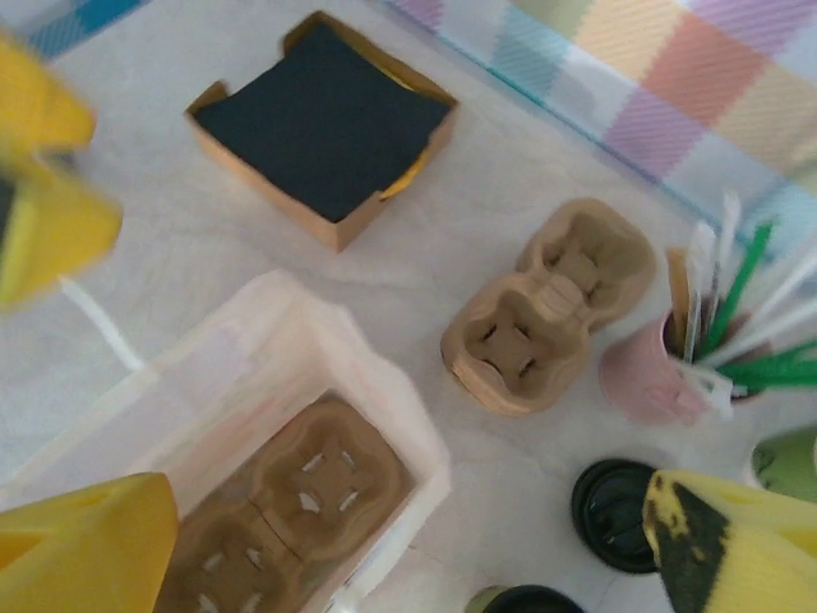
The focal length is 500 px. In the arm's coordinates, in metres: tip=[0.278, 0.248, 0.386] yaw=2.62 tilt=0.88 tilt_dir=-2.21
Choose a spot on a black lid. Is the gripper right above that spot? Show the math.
Black lid: at (610, 491)
Spot straight below the gripper: (356, 520)
Gap right in the picture ≈ 0.217 m
Gap up in the picture ≈ 0.021 m
Picture right, in the arm's axes = (cos(yaw), sin(yaw)) = (cos(2.62), sin(2.62)) = (-0.867, 0.498)
Picture up, in the arm's axes = (-sin(yaw), cos(yaw)) = (-0.498, -0.867)
Move = gap right · picture right + gap up · picture up = 0.217 · (-0.867, 0.498) + 0.021 · (-0.498, -0.867) = (-0.199, 0.090) m
Target = tip + move = (0.278, 0.248) + (-0.199, 0.090) = (0.079, 0.338) m
Length of the move = √((-0.199)² + 0.090²) = 0.218 m
Lined up (within 0.02 m)? 0.218 ≥ 0.02, so no
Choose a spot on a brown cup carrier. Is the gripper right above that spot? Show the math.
Brown cup carrier: at (517, 344)
Spot straight below the gripper: (356, 520)
Gap right in the picture ≈ 0.140 m
Gap up in the picture ≈ 0.145 m
Picture right, in the arm's axes = (cos(yaw), sin(yaw)) = (cos(2.62), sin(2.62)) = (-0.867, 0.498)
Picture up, in the arm's axes = (-sin(yaw), cos(yaw)) = (-0.498, -0.867)
Move = gap right · picture right + gap up · picture up = 0.140 · (-0.867, 0.498) + 0.145 · (-0.498, -0.867) = (-0.194, -0.056) m
Target = tip + move = (0.278, 0.248) + (-0.194, -0.056) = (0.084, 0.192) m
Length of the move = √((-0.194)² + (-0.056)²) = 0.202 m
Lined up (within 0.02 m)? 0.202 ≥ 0.02, so no
